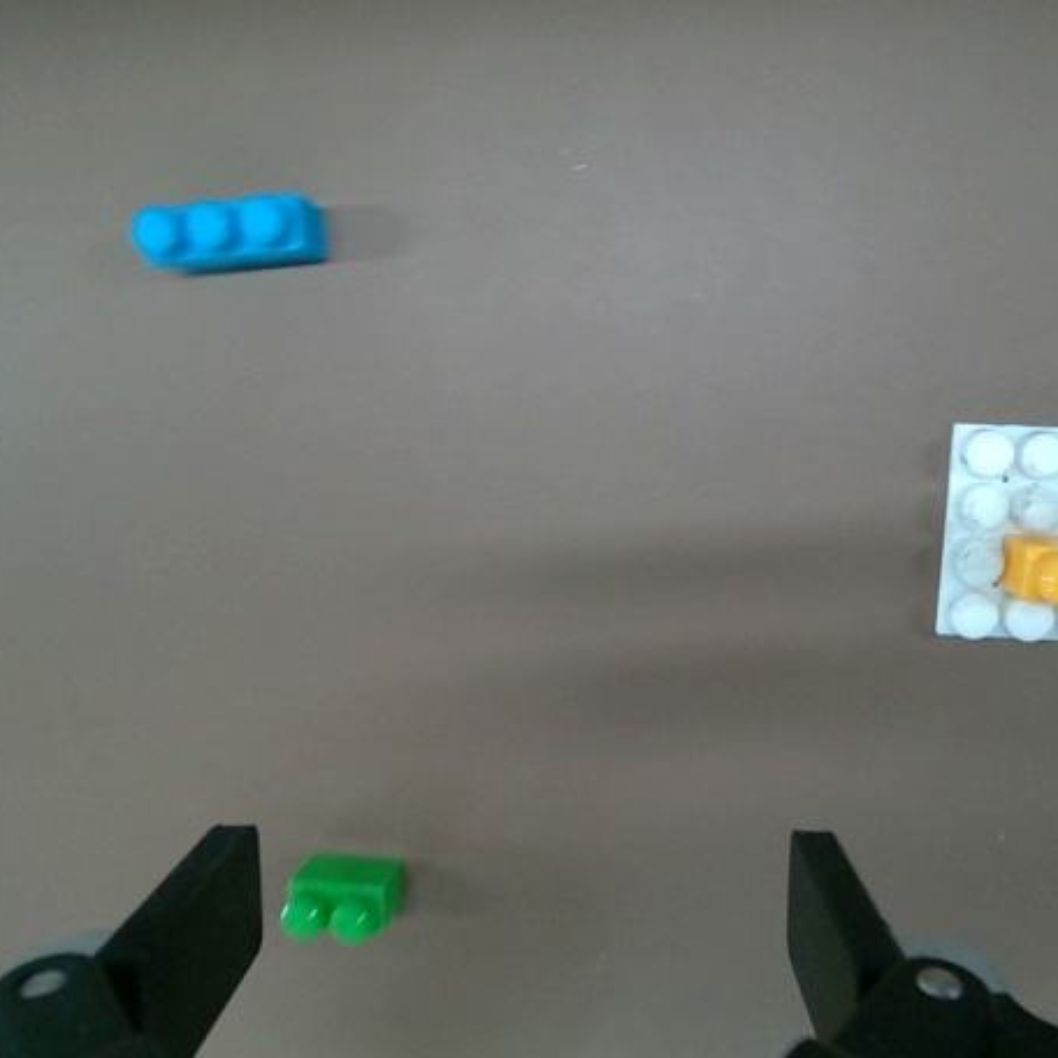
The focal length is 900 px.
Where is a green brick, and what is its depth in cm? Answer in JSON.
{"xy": [346, 899], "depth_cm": 55.7}
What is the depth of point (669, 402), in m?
0.531
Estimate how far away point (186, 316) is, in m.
0.552
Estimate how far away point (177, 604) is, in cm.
58.4
